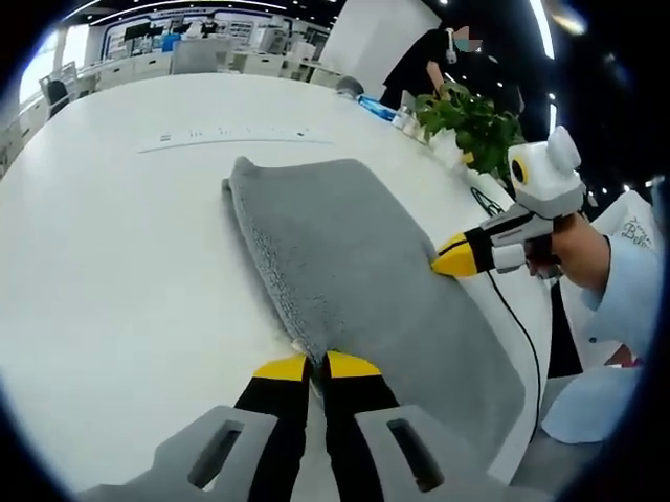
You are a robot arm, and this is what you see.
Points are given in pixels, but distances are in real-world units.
> So how far is point (300, 374) from point (482, 142)? Say it as you would aloud.
Sixty-five centimetres
> How distant is the potted plant @ (470, 120) from the grey towel @ (356, 261)? Say it as you would aloud.
Fifty-eight centimetres
> What's the distance from my viewpoint to the potted plant @ (470, 120)? Say it as you would aloud.
Forty-two centimetres
> Is point (433, 200) nearer the camera than point (282, 198), or is it the reverse?
Point (282, 198)
